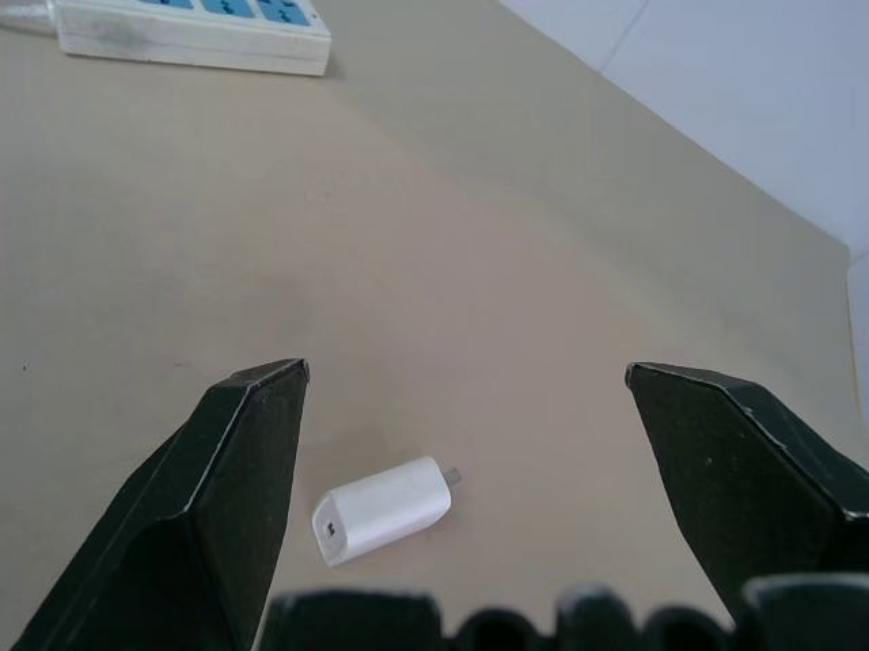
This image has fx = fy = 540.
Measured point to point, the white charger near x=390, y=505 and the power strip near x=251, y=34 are 13.1 inches apart.
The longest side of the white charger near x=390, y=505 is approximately 2.7 inches.
